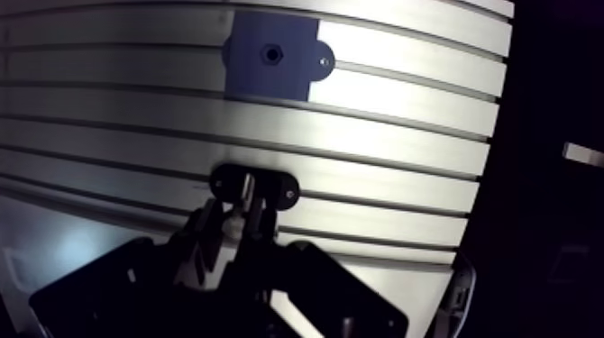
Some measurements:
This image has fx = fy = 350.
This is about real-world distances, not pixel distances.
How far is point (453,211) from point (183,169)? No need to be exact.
34 centimetres
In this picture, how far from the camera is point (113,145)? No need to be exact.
39 centimetres
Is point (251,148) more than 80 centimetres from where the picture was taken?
no
